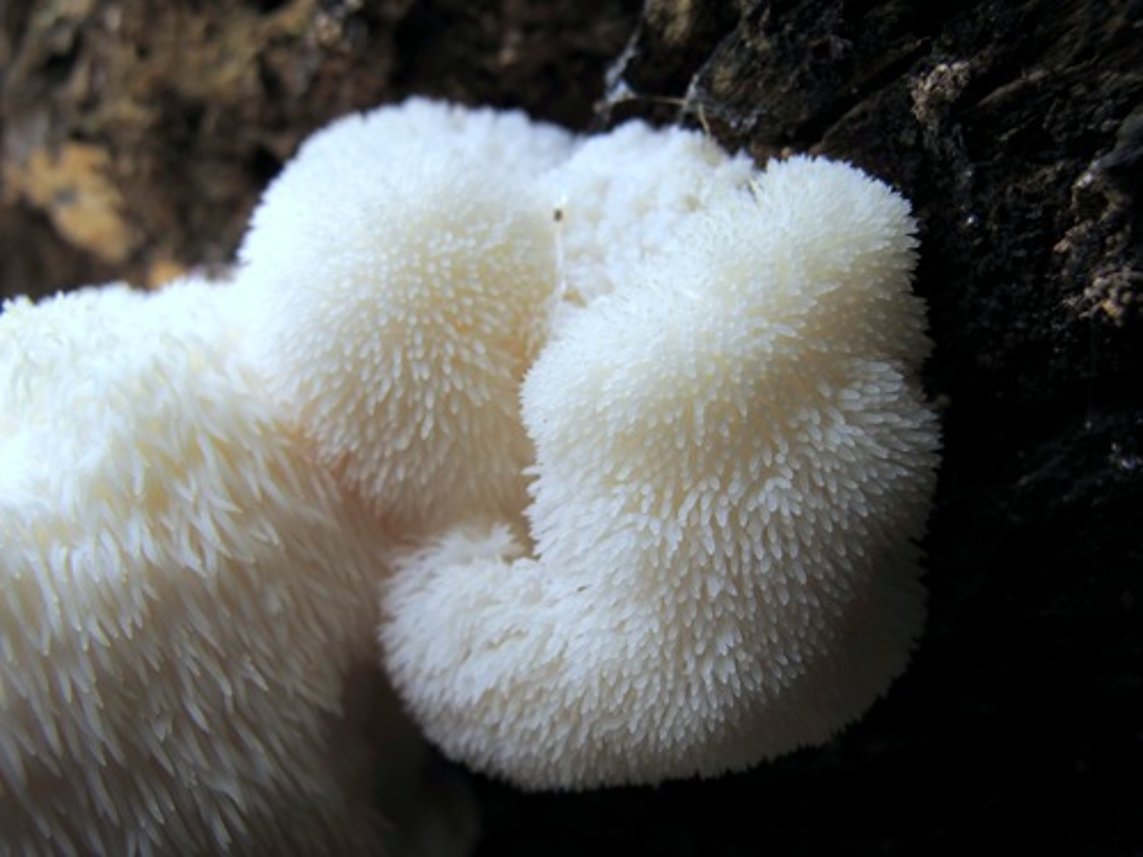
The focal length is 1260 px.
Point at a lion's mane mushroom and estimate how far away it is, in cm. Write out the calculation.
Location: (695, 505)
Edge pixels: (521, 780), (892, 193)
Span in pixels = √((892 - 521)² + (780 - 193)²) = 694 px
True span ≈ 9.5 cm
Depth = focal length · true span / span in pixels = 1260 · 9.5 / 694 = 17.2 cm
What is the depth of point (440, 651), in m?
0.192
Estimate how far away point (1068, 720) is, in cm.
21.2
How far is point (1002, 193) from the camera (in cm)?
17.0
